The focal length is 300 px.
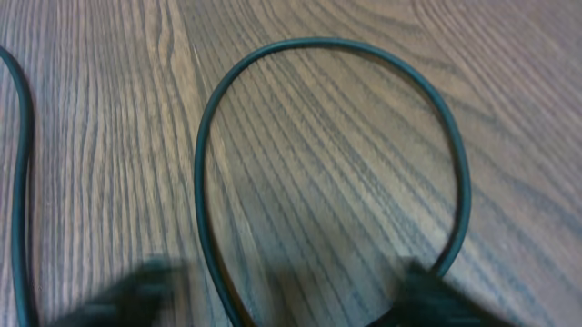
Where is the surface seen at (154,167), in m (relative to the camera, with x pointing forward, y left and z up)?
(0.131, 0.060, -0.003)

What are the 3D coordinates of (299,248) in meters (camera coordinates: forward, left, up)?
(0.112, -0.004, -0.033)

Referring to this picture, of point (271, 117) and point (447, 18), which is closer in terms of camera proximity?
point (271, 117)

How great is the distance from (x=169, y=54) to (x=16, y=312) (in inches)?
5.14

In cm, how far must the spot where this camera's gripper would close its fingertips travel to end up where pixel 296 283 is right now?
1.6

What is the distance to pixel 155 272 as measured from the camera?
0.364ft

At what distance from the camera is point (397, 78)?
0.479ft

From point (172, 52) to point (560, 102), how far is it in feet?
0.638

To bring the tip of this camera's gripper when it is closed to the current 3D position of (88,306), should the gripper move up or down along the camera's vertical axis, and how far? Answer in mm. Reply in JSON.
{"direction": "down", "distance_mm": 18}

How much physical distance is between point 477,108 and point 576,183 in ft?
0.156

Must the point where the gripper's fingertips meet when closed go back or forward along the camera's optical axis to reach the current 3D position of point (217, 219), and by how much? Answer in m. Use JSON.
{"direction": "forward", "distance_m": 0.024}

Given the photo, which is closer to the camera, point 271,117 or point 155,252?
point 155,252

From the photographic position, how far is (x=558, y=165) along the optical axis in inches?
4.81

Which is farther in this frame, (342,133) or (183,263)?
(342,133)

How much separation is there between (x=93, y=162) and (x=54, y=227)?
0.102 ft

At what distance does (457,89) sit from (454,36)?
0.036 metres

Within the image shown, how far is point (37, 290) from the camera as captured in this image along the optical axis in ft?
0.362

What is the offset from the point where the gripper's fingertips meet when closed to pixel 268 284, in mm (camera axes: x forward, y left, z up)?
(13, 7, -10)

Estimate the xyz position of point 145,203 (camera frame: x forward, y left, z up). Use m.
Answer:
(0.124, 0.060, -0.017)

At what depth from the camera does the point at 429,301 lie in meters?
0.072

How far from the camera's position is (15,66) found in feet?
0.525

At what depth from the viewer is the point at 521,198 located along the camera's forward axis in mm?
117

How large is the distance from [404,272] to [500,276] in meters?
0.047

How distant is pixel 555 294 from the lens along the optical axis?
0.334 feet

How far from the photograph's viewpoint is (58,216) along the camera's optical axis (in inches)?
4.83
